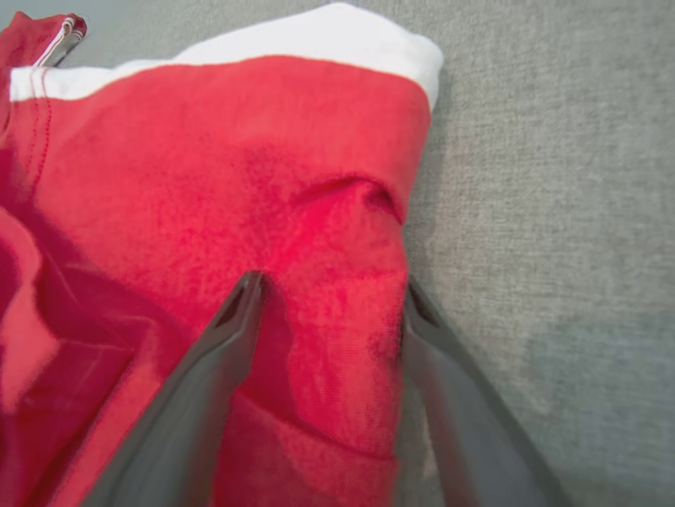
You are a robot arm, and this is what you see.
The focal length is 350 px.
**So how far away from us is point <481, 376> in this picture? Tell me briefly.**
2.9 inches.

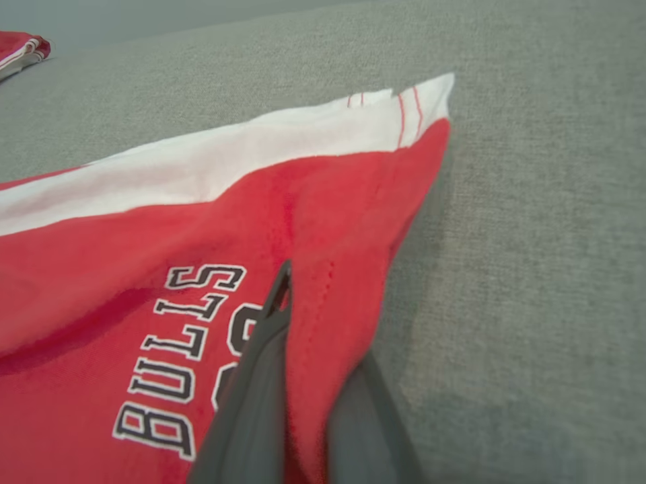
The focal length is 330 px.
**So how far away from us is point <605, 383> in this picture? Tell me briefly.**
3.4 inches.

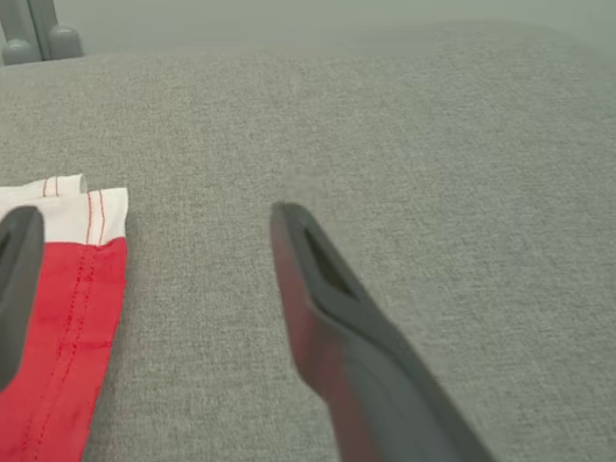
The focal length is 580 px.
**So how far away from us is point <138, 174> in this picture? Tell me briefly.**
10.5 inches.

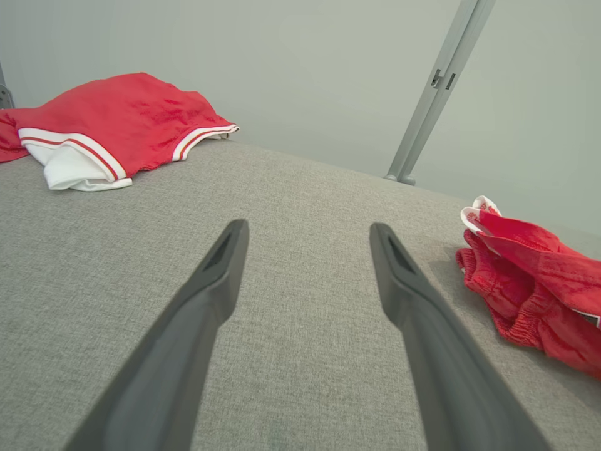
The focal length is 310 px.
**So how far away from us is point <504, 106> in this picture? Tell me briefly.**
26.6 inches.

